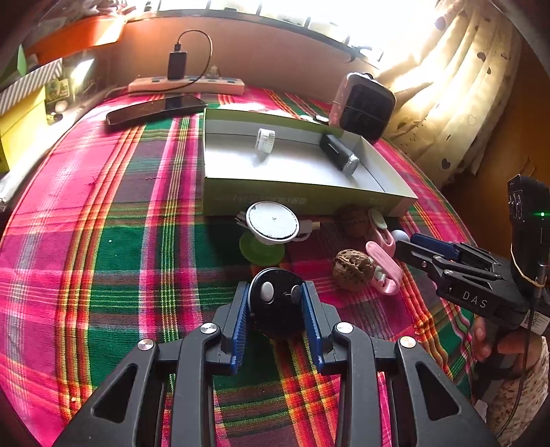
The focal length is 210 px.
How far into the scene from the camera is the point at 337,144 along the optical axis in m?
0.258

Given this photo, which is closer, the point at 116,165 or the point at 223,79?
the point at 116,165

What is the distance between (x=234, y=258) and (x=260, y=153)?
5.62 inches

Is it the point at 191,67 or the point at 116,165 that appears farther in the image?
the point at 191,67

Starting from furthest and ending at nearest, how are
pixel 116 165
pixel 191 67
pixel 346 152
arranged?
pixel 191 67 > pixel 346 152 > pixel 116 165

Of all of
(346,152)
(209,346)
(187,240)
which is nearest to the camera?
(209,346)

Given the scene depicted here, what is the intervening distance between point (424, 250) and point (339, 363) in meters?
0.140

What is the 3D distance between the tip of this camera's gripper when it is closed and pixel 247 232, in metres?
0.047

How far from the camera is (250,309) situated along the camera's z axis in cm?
10.4

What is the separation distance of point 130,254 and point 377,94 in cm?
43.1

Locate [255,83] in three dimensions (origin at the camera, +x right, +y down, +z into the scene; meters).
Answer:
(-0.054, -0.429, 0.494)

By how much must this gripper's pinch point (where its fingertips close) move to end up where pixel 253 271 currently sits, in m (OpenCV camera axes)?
(-0.014, -0.009, 0.011)

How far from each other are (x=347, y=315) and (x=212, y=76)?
502mm

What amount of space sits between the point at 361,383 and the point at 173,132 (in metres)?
0.291

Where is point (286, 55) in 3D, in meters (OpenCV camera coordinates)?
(0.033, -0.503, 0.441)

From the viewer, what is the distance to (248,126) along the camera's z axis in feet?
0.802

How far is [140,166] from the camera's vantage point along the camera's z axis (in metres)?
0.173

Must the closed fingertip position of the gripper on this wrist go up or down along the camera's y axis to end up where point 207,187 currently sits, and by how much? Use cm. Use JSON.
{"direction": "up", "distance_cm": 6.5}

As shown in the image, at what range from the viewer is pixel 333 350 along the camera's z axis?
6.8 centimetres

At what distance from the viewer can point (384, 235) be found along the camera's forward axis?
0.592ft

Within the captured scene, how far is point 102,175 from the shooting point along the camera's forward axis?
0.153 meters

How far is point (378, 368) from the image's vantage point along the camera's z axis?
6.1cm

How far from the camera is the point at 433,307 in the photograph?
0.165 m

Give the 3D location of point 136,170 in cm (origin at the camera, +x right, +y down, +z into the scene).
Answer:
(-13.5, -6.1, 16.9)

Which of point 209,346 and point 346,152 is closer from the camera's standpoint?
point 209,346

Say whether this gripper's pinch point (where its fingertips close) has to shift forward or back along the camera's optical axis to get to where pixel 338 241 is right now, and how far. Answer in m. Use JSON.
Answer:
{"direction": "forward", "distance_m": 0.051}

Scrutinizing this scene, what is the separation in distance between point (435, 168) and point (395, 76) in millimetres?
503
